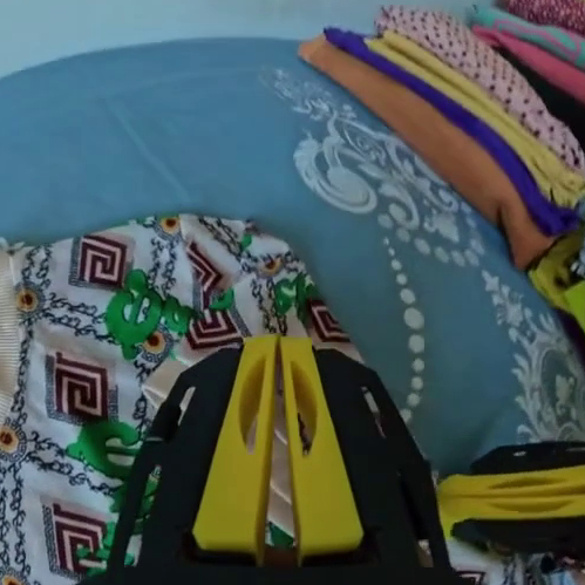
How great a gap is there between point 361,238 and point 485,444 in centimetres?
27.8

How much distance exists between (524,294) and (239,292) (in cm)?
46.0

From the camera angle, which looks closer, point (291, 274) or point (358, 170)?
point (291, 274)

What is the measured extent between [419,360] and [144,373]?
26.6 centimetres

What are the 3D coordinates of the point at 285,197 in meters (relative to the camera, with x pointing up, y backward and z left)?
(0.112, -0.383, 0.008)

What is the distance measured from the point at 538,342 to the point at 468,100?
1.281 feet

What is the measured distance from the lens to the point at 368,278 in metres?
0.361

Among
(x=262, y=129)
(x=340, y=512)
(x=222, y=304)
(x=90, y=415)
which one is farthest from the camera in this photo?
(x=262, y=129)

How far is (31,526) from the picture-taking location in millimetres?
150

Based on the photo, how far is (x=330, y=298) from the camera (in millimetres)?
330

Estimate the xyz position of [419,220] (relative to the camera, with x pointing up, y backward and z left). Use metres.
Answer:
(0.105, -0.449, -0.178)

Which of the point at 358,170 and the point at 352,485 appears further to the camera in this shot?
the point at 358,170

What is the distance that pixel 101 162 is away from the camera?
12.72 inches

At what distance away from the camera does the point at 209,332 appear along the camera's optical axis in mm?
266

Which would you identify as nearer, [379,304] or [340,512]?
[340,512]

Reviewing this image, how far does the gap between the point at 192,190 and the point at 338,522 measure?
347 millimetres

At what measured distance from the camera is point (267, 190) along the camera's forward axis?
379 millimetres

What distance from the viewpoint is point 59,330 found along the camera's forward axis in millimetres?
229

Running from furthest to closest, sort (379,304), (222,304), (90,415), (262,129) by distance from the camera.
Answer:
(262,129), (379,304), (222,304), (90,415)

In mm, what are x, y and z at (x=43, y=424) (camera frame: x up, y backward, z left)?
(-93, -191, 189)

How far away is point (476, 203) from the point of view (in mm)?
509

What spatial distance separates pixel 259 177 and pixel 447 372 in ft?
1.014

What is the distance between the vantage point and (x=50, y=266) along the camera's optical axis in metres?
0.245
